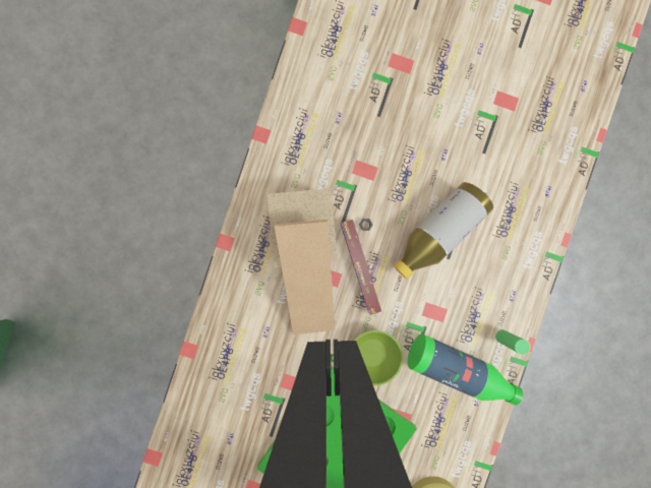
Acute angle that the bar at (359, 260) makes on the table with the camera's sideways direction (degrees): 72
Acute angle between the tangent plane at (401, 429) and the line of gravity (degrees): 89
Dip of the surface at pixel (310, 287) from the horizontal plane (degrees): 35
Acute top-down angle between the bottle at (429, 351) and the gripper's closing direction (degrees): 26
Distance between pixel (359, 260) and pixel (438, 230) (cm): 13.0
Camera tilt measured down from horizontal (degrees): 88
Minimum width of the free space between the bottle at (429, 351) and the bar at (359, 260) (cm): 7.4
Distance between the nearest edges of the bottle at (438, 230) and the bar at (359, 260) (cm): 3.9
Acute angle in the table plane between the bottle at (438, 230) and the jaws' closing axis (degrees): 43
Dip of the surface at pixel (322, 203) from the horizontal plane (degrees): 0
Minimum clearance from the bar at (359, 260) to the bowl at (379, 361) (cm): 2.4
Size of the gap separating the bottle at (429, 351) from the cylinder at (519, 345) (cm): 3.7
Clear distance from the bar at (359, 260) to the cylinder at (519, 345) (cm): 20.1
